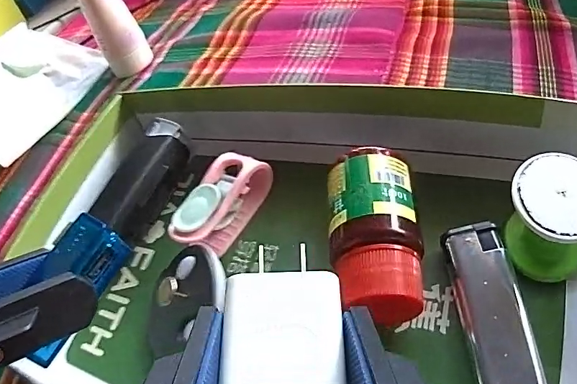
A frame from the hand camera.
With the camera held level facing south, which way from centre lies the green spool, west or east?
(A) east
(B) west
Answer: (B) west
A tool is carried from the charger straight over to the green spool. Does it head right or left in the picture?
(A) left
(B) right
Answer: (B) right
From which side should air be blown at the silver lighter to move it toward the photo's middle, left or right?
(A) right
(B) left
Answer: (A) right
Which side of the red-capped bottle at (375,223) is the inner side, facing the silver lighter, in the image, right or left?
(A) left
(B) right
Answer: (B) right
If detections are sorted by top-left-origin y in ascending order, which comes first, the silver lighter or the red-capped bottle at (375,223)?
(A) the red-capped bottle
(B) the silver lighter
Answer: (A) the red-capped bottle
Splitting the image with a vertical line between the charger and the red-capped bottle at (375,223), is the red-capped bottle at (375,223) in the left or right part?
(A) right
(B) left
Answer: (A) right
